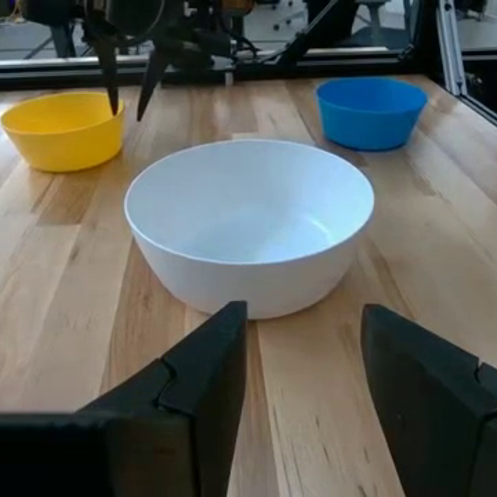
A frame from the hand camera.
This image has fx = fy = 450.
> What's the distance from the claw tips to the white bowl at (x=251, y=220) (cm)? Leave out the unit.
25.8
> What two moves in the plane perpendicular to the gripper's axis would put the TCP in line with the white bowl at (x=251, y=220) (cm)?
left 2.4, down 4.3
